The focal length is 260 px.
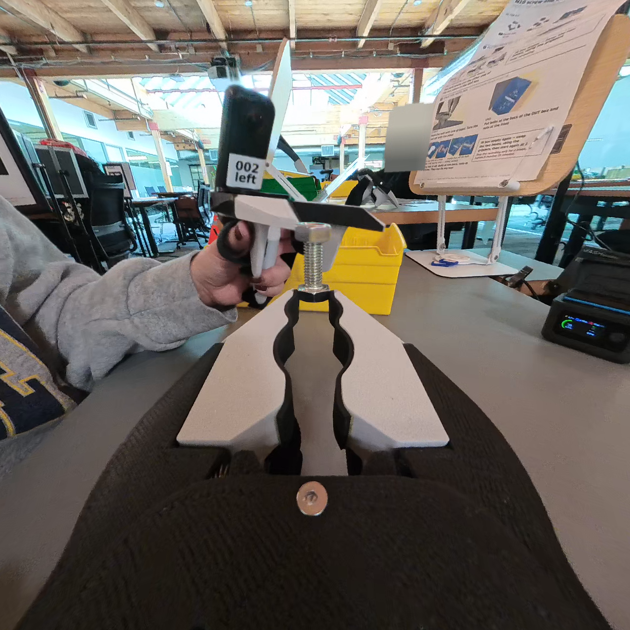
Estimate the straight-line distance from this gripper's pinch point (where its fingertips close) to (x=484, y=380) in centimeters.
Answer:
20.7

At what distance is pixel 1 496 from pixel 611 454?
0.410 meters

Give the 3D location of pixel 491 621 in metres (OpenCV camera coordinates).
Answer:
(0.025, 0.043, 0.037)

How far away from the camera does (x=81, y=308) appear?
273 millimetres

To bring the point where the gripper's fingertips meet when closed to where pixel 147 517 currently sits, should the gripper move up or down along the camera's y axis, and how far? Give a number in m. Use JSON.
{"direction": "down", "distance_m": 0.050}

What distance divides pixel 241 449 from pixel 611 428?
28.5 centimetres

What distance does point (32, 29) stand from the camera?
4.064m

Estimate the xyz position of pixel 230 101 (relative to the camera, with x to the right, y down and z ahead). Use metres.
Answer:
(-0.070, -0.178, 0.221)

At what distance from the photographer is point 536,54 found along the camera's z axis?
0.441 metres

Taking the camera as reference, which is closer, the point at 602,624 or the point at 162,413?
the point at 602,624

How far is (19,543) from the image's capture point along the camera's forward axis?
0.148 m

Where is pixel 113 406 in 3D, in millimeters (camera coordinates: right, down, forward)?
(-185, 84, 242)

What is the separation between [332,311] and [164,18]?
6.718 m

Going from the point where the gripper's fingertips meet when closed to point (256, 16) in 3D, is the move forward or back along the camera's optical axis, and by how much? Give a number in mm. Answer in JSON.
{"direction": "forward", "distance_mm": 4114}

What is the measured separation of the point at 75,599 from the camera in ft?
0.129

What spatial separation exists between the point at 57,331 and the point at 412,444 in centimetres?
35.7

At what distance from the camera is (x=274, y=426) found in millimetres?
70

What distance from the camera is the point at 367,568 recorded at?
0.042 m

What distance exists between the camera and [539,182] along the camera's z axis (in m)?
0.434

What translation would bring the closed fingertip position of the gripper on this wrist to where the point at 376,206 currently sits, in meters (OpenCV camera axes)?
(0.192, -0.321, 0.664)

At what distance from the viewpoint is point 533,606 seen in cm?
3.8

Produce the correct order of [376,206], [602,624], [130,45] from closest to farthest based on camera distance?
[602,624]
[376,206]
[130,45]

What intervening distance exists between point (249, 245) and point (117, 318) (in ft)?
0.567

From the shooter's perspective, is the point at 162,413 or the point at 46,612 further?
the point at 162,413

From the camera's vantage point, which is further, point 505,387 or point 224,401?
point 505,387

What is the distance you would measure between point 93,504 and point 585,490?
248 millimetres

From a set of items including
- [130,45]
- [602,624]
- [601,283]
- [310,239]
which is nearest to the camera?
[602,624]
